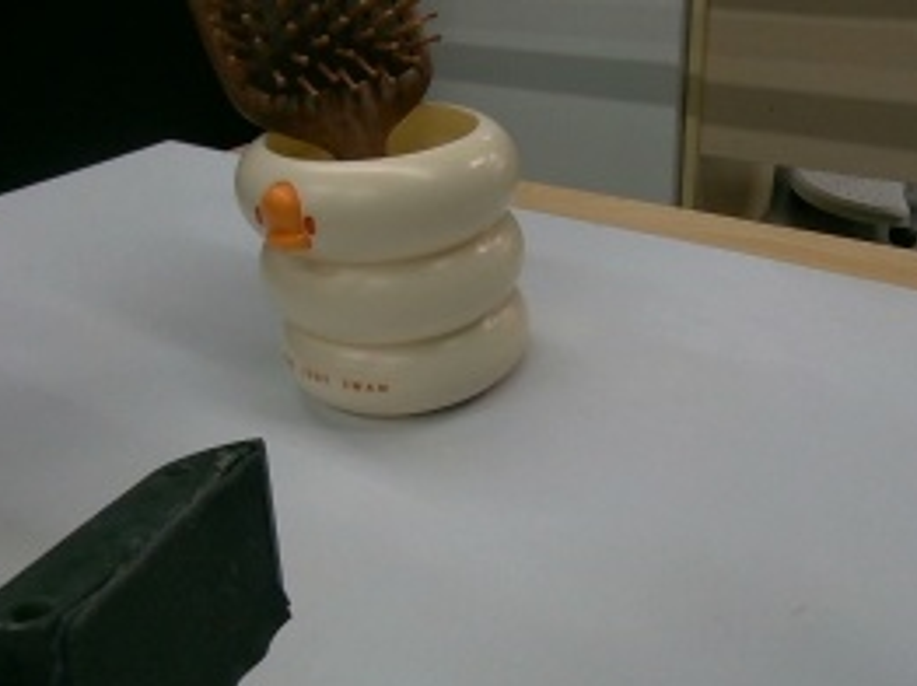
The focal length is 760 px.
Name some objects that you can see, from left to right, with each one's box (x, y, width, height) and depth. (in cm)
brown wooden hairbrush: [189, 0, 245, 161], 26.8 cm
cream ceramic cup: [234, 105, 294, 311], 26.3 cm

